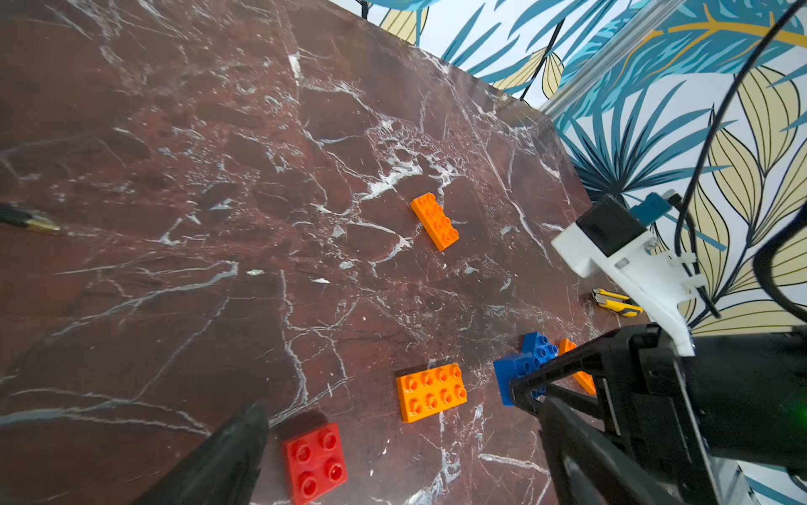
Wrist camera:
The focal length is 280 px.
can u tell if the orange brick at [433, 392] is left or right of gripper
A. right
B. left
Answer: A.
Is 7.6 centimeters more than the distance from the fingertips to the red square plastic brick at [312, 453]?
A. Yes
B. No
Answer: B.
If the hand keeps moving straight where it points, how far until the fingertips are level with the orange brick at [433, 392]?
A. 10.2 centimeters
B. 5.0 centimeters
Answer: A.
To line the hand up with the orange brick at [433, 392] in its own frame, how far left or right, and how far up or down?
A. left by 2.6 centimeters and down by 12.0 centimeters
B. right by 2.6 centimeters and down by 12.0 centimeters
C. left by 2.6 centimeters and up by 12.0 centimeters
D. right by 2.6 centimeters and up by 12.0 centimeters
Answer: B.
